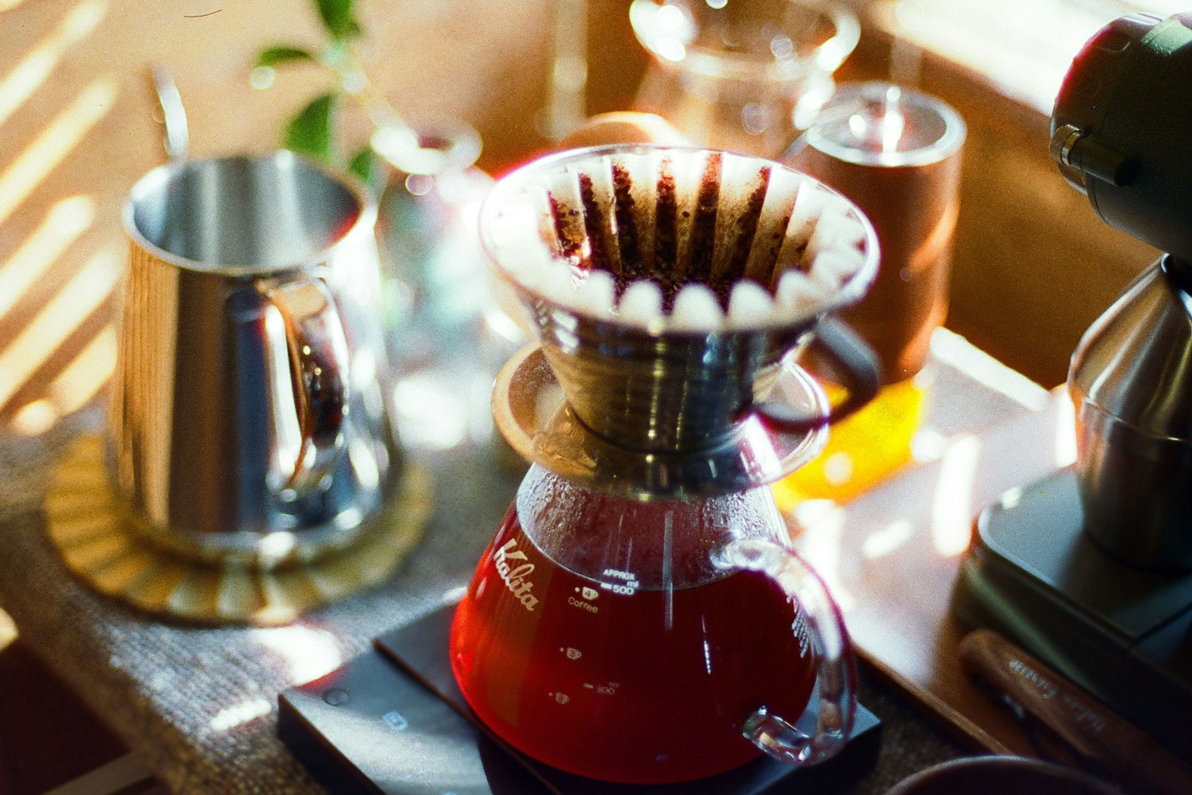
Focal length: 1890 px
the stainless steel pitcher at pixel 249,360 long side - 14.9 cm
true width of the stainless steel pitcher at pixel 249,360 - 9.7 cm
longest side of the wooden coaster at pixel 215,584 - 13.6 cm
